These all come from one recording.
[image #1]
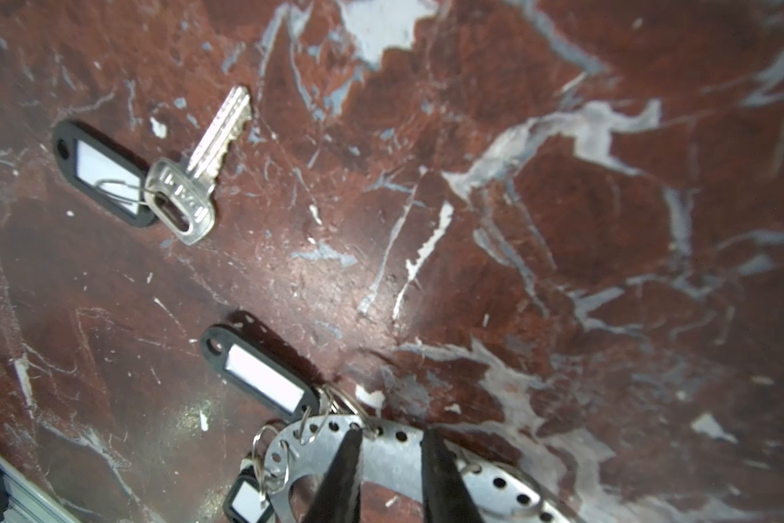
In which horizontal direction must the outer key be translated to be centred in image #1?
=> right
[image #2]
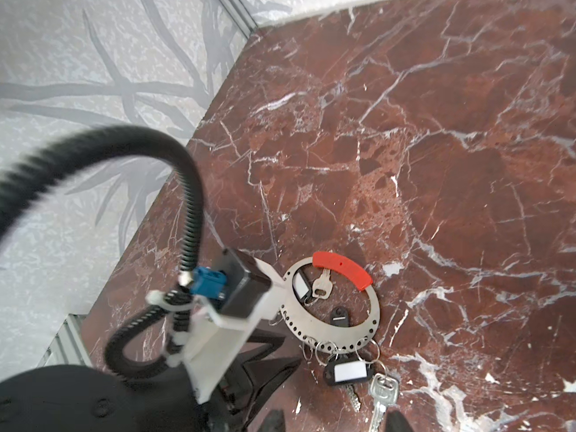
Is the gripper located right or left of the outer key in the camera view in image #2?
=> left
